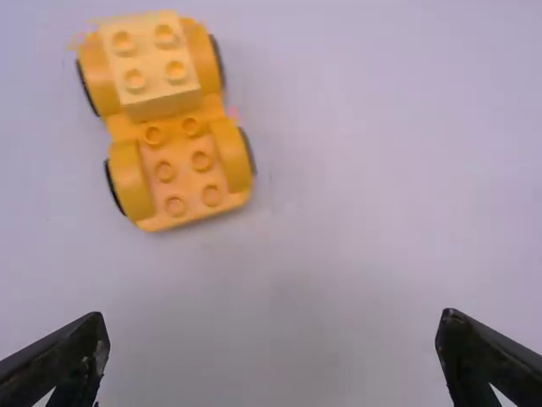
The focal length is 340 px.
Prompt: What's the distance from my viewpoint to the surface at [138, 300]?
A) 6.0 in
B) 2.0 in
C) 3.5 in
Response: A

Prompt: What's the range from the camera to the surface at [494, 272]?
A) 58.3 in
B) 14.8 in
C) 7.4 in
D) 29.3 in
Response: C

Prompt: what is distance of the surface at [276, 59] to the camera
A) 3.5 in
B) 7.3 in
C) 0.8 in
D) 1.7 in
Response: B

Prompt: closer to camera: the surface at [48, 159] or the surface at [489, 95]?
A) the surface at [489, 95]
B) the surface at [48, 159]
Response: B

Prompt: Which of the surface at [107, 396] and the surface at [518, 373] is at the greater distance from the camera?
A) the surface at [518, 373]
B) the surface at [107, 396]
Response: B

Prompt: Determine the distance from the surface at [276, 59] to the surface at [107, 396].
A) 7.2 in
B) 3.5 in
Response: A

